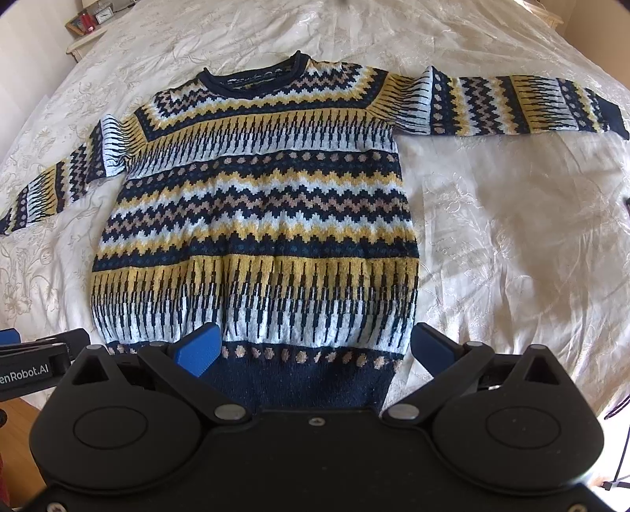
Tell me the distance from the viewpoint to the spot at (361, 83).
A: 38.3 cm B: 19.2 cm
A
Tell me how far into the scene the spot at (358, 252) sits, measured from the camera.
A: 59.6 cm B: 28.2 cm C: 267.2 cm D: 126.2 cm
B
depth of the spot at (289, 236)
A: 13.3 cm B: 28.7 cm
B
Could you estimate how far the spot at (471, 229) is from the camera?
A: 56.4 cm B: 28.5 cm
B
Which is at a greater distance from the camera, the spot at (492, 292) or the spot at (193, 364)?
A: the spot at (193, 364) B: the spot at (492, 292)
B
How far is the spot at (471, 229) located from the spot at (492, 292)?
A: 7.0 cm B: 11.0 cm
A
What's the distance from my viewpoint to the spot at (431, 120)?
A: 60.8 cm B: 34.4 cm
B
